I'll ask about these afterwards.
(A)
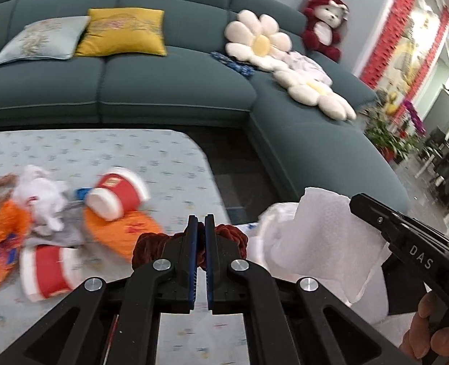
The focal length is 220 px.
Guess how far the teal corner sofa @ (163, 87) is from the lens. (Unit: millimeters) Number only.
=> 795
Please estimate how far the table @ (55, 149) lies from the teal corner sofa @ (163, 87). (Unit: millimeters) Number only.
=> 545
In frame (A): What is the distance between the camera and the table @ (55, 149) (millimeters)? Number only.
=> 362
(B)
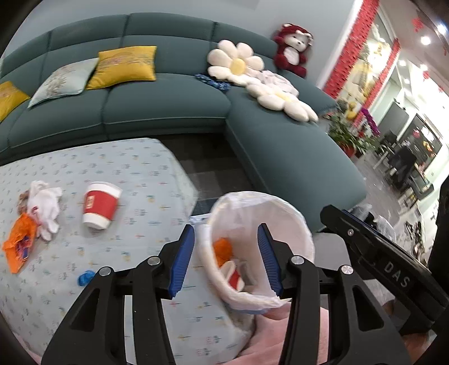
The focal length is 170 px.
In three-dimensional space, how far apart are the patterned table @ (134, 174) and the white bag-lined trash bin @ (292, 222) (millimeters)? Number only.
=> 397
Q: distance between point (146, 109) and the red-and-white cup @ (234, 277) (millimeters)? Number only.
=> 792
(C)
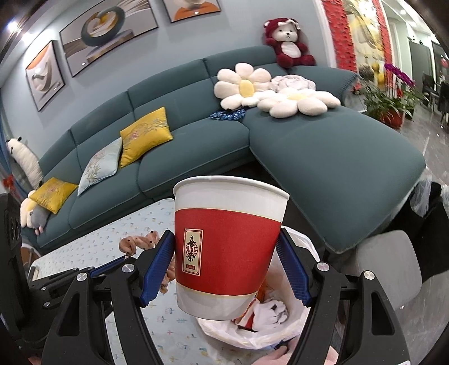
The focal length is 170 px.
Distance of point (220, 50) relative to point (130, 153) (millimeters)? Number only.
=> 1242
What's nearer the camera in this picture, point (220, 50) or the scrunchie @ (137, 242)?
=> scrunchie @ (137, 242)
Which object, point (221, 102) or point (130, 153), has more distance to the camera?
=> point (221, 102)
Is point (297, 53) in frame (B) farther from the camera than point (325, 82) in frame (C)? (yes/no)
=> Yes.
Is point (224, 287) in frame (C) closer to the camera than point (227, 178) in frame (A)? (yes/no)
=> Yes.
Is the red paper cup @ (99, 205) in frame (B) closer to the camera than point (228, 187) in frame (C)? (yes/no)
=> No.
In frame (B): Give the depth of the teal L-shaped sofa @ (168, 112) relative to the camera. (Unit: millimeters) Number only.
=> 782
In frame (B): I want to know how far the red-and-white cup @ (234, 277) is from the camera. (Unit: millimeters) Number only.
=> 411
